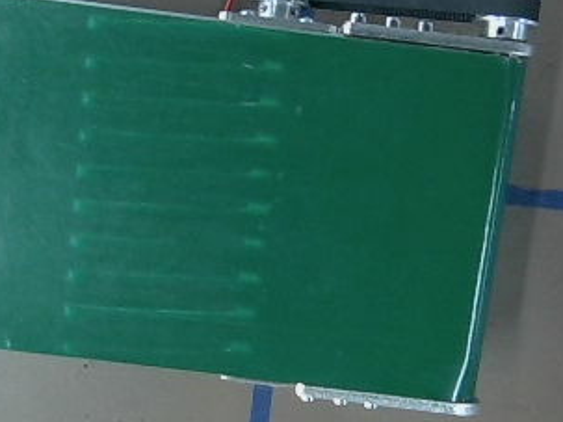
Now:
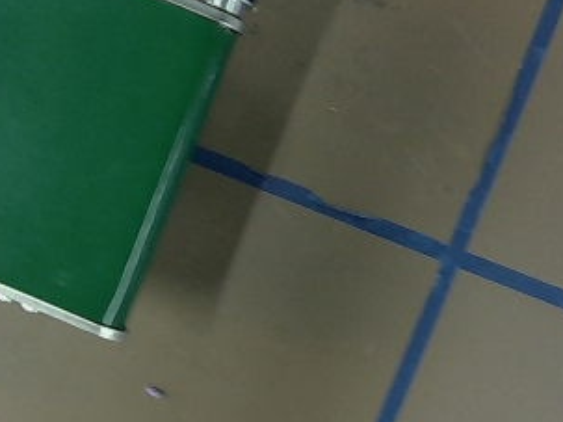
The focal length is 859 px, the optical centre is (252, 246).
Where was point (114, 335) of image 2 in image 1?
[468, 410]
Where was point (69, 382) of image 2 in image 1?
out of view
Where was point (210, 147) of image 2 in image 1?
hidden
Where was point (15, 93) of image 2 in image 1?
[311, 189]
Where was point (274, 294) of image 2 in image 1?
out of view
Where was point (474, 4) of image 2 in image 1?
out of view
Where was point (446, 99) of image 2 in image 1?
out of view
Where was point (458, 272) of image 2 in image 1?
out of view
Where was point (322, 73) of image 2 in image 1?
out of view
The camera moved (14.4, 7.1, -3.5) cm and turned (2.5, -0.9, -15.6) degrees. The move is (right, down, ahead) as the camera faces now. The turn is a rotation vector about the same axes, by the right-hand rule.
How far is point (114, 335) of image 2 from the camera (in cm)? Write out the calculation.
Match in image 1: (468, 410)
Lens distortion: small
Corrected for the turn = (468, 410) rotated by (-2.5, 0.9, 15.6) degrees = (427, 504)
Shift in x = 427 - 114 = 313 px
Pixels from centre = 427 - 252 = 175 px
Depth = (focal length · move right - pixels from centre · move ahead) / shift = (859 · 14.4 - 175 · (-3.5)) / 313 = (12369.6 - (-612.5)) / 313 = 12982.1 / 313 = 41.5 cm
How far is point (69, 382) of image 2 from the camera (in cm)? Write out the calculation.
Match in image 1: out of view, so can't triangulate
Depth ≈ 48.2 cm
